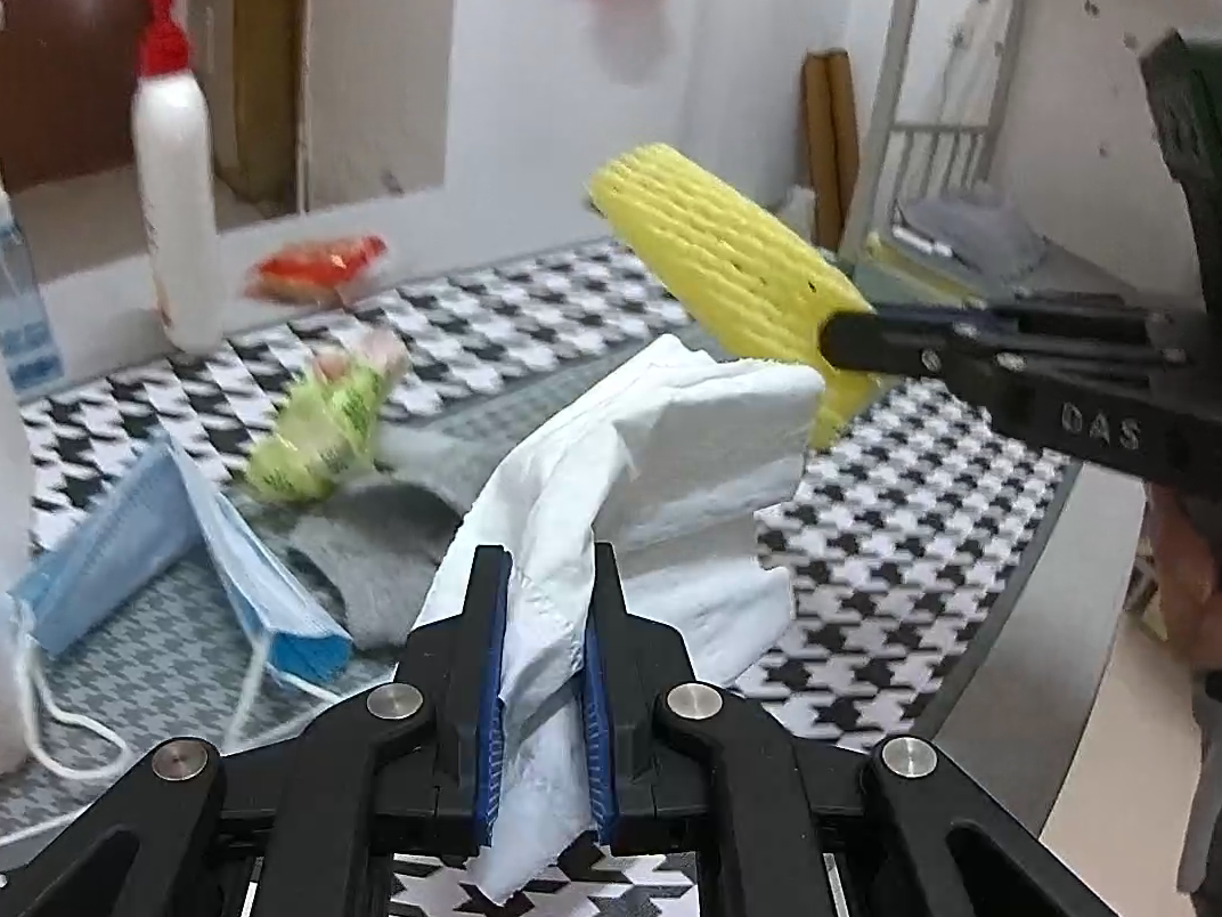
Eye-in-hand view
Query: Pick the white cloth at x=684, y=435 as your reference: is the red packet at x=319, y=269 to the left or to the right in the frame?
Result: left
Query: In the picture, would the blue face mask be moved right or left to get to the white cloth at x=684, y=435?
Result: right
Query: Does the green packet at x=319, y=423 measure less than 0.7in in width? Yes or no?
Result: no
Query: Would carrying the white cloth at x=684, y=435 to the green packet at x=319, y=423 move it farther from the camera or closer to the camera?
Result: farther
Query: Should the white cloth at x=684, y=435 go down or up in the frame in order to reach the red packet at x=319, y=269?
Result: up
Query: So in this shot, is the white cloth at x=684, y=435 right or left of the green packet at x=319, y=423?
Result: right
Query: which way does the red packet at x=319, y=269 move in the image to get to the green packet at x=319, y=423, up or down?
Result: down
Query: which way does the red packet at x=319, y=269 move in the image to get to the blue face mask, up or down?
Result: down
